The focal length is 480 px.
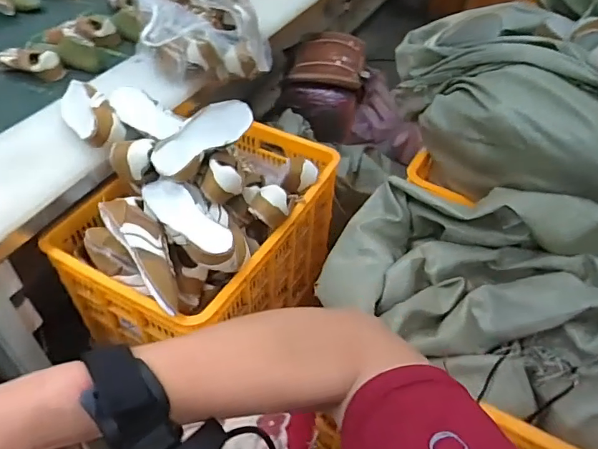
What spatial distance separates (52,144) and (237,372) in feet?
3.315

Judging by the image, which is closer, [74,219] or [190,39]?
[74,219]

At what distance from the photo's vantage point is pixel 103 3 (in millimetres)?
1711

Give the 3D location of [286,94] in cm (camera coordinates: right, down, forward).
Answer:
(-4.3, -44.7, 163.6)

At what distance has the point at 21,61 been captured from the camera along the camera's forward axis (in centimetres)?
126.3

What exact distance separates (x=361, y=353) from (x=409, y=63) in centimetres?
85.1

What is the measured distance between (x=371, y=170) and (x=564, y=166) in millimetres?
864

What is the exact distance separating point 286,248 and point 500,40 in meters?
0.598

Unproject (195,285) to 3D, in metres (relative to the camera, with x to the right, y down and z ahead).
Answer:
(-0.198, 0.117, 0.917)

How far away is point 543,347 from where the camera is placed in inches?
26.90

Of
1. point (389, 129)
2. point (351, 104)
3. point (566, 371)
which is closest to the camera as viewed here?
point (566, 371)

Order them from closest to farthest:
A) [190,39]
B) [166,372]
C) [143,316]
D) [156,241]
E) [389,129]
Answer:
[166,372] → [156,241] → [143,316] → [190,39] → [389,129]

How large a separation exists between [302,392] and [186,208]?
65.1 centimetres

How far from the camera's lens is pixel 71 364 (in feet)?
0.810

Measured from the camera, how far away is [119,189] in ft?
3.561

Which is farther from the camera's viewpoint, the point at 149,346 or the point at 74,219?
the point at 74,219

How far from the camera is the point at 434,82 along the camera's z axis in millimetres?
977

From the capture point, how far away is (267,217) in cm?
99.9

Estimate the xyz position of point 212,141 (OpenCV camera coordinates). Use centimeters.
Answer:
(-17.2, -16.3, 94.3)

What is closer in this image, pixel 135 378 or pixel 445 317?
pixel 135 378

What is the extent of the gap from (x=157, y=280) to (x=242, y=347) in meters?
0.575

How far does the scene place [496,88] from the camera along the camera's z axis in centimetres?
88.0

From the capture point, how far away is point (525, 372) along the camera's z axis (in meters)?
0.692
